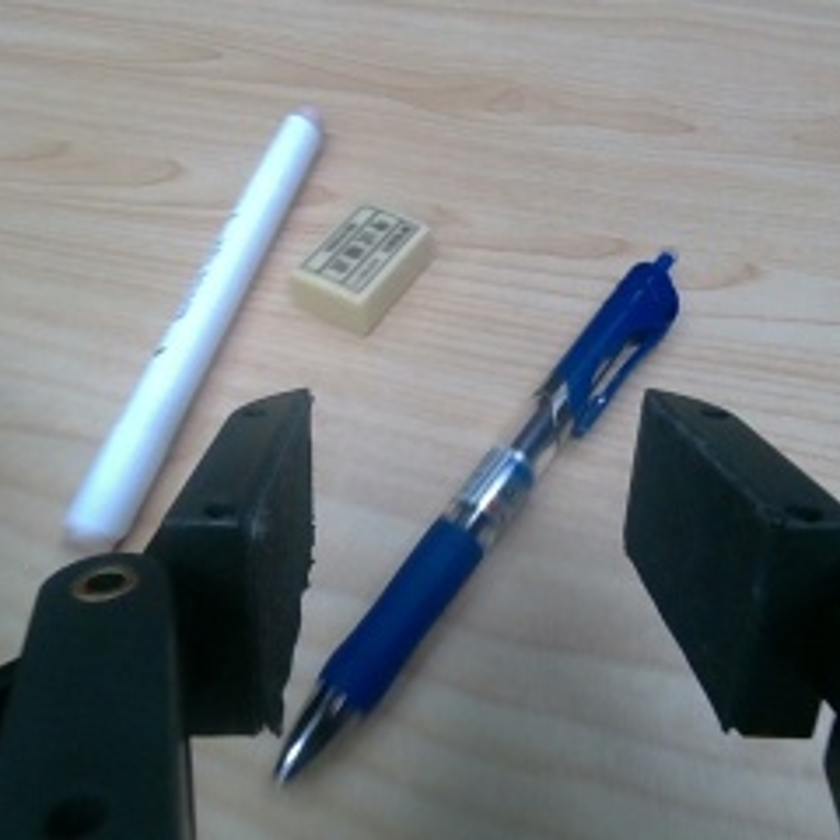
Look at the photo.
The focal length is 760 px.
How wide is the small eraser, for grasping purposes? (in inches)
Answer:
roughly 0.9 inches
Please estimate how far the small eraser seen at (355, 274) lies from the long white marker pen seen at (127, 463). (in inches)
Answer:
roughly 2.7 inches
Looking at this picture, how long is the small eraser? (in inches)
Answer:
roughly 1.3 inches
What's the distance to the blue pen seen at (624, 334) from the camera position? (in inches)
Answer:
roughly 6.7 inches
